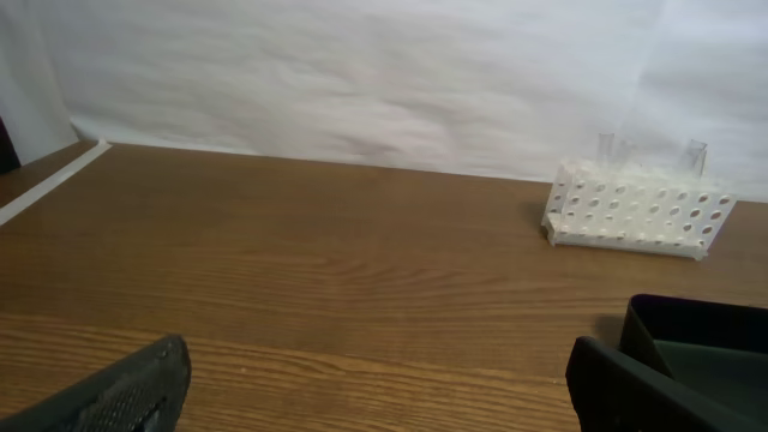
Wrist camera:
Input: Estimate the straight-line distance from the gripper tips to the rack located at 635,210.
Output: 44.0 cm
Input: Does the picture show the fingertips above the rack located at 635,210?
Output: no
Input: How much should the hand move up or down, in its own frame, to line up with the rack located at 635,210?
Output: down by 11.1 cm
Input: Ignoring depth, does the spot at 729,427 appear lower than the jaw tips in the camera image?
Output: yes
